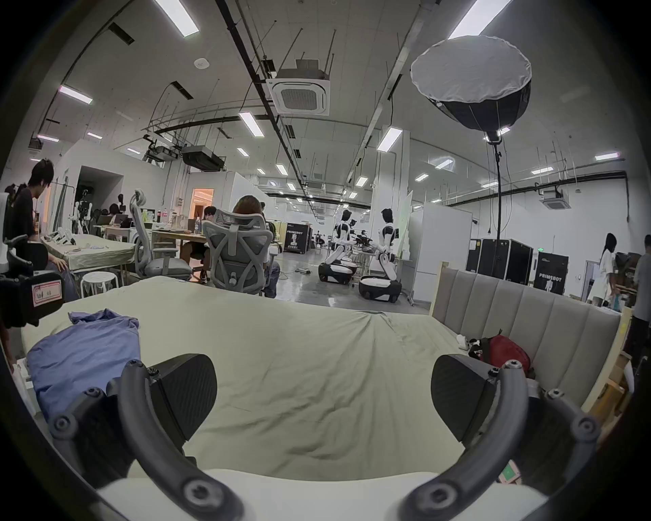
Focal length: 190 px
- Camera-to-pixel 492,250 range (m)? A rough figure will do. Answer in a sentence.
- I'd estimate 3.1 m.
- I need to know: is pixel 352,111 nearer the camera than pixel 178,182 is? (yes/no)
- Yes
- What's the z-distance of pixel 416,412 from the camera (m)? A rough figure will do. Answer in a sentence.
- It's roughly 0.4 m from the lens.
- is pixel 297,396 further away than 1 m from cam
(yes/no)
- No
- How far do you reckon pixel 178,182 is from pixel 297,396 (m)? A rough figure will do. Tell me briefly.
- About 8.3 m, straight-line.
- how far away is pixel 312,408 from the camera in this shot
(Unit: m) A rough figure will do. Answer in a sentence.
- Its depth is about 0.4 m.
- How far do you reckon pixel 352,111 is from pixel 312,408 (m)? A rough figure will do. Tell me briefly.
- Roughly 6.5 m in a straight line.
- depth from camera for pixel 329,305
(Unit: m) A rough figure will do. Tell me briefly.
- Roughly 2.6 m from the viewpoint.
